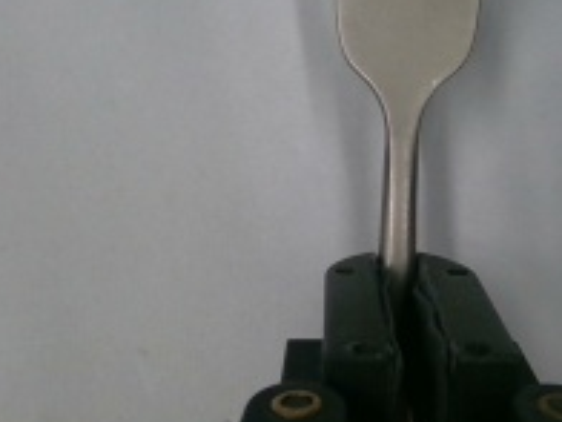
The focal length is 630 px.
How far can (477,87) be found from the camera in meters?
0.12

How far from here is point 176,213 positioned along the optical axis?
0.12 metres

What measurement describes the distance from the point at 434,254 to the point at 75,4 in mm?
83

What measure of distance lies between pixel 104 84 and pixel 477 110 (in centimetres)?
7.1

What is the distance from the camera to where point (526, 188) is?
0.11 metres

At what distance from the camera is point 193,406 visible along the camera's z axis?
0.12m

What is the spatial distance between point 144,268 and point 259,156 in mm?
31

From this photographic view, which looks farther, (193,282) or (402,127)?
(193,282)

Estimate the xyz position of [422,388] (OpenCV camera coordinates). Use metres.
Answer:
(0.019, 0.024, 0.081)

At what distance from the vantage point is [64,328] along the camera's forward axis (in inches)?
4.87

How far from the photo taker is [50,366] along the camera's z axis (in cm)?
12.4

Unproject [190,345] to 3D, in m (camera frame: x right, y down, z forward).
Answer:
(-0.017, 0.026, 0.120)

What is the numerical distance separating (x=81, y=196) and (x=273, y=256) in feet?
0.13

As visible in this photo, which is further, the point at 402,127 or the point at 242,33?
the point at 242,33

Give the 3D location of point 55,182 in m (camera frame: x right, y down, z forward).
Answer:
(-0.043, -0.005, 0.125)

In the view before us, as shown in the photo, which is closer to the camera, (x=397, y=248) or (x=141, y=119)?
(x=397, y=248)

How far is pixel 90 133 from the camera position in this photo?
12.5cm

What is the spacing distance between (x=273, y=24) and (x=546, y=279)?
71mm

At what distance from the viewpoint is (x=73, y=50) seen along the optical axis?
12.6 centimetres

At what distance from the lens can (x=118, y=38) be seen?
4.92 inches
